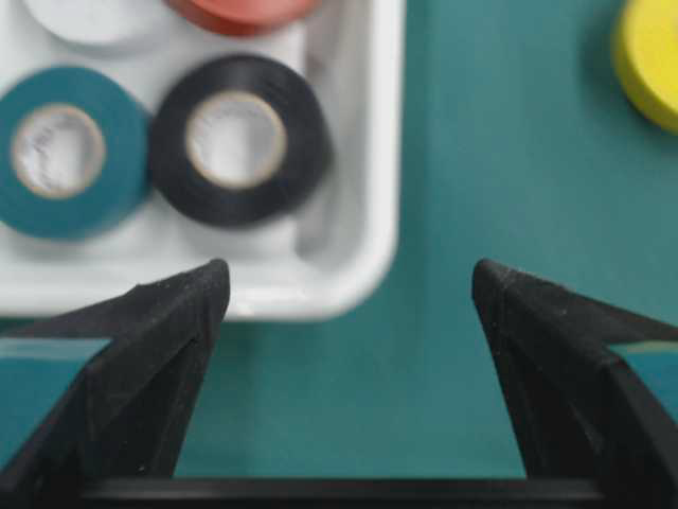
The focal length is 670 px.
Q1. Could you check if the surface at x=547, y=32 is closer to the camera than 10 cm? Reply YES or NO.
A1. NO

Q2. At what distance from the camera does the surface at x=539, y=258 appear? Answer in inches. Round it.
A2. 10 in

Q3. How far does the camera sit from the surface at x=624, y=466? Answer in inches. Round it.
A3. 4 in

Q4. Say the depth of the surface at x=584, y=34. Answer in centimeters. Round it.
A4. 27 cm

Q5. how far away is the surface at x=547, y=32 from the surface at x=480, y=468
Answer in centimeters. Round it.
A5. 17 cm

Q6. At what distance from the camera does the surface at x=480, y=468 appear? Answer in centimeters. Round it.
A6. 26 cm

